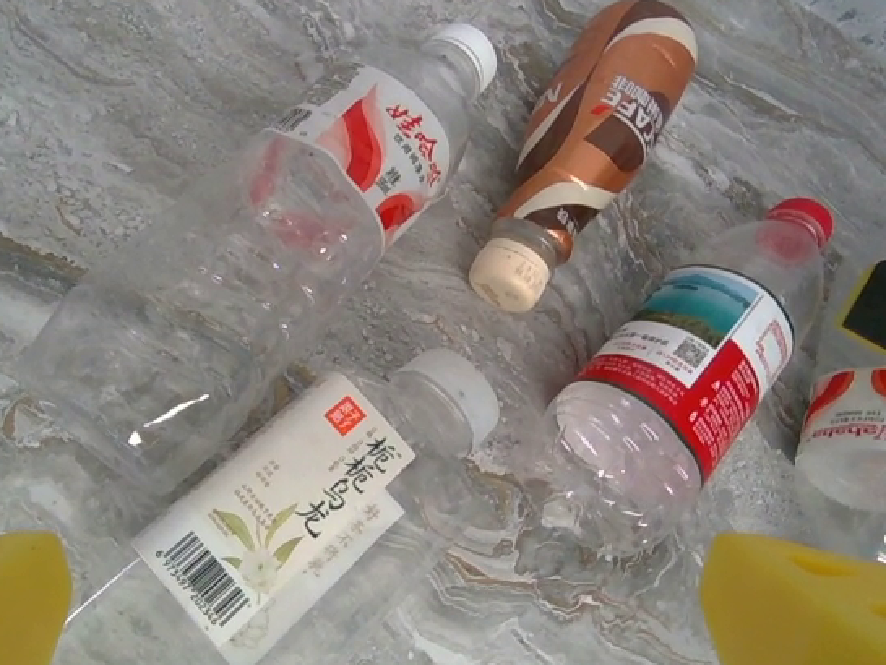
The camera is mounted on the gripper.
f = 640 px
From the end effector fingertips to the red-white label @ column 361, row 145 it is 153 mm.
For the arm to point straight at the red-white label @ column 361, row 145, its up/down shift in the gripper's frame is 36 mm up.
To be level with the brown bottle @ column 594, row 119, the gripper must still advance 221 mm.
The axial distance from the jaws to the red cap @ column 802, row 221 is 249 mm.
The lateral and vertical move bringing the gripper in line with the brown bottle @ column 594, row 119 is 92 mm right and 36 mm up.
